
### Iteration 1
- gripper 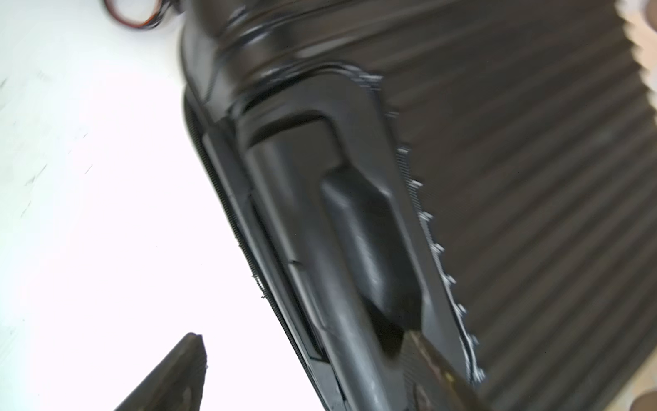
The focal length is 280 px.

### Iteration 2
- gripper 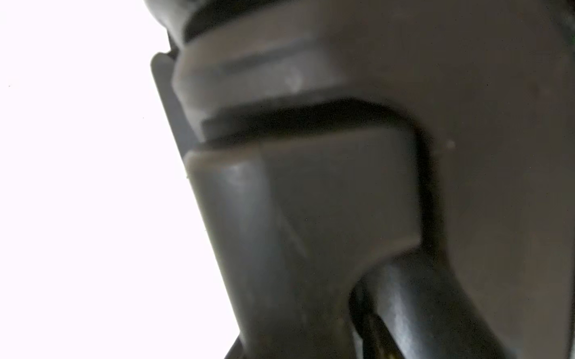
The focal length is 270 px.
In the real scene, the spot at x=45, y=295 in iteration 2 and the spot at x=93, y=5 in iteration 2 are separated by 224 mm, point to point.
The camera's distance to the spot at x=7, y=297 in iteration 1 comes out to 226 mm.
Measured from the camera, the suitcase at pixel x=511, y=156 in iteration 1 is 182 mm away.
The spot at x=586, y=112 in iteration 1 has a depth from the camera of 220 mm.
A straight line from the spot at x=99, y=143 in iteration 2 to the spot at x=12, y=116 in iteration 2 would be 57 mm long.
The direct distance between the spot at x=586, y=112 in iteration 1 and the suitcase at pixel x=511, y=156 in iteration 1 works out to 92 mm.
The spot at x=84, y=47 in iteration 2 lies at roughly 211 mm from the camera.
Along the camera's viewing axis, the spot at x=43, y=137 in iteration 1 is 237 mm out.
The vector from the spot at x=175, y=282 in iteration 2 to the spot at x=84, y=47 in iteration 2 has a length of 192 mm.
